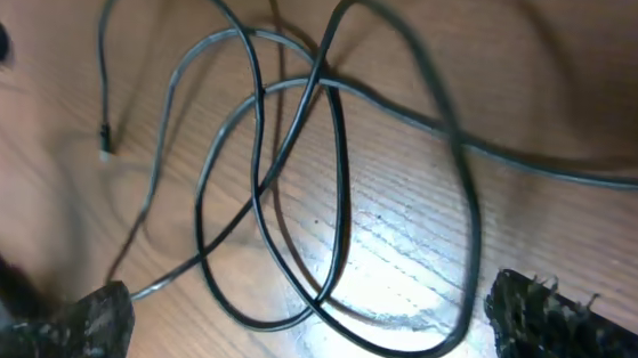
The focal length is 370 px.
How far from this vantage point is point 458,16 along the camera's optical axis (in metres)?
0.17

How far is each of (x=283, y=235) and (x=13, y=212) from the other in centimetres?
36.9

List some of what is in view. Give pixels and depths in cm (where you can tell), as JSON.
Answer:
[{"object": "looped black cable", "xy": [338, 170]}, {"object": "tabletop", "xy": [578, 67], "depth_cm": 15.3}]

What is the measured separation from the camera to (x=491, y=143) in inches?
6.64

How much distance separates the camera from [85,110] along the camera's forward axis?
32.3 centimetres

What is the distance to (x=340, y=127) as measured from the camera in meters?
0.20

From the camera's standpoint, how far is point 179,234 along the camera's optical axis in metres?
0.27

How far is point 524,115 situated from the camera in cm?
16.2

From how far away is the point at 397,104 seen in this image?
0.617 feet

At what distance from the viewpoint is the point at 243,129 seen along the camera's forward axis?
9.28 inches

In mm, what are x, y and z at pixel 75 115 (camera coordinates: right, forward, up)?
(-225, 330, 59)

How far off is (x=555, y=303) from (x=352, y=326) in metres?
0.14

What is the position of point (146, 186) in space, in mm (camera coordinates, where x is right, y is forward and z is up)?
(-136, 284, -6)

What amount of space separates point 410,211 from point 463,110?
2.13 inches

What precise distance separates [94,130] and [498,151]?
1.041 feet

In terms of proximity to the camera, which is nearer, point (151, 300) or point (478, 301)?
point (478, 301)

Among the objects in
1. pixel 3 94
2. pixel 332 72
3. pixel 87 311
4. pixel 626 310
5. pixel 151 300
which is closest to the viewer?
pixel 87 311

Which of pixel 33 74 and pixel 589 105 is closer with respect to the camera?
pixel 589 105
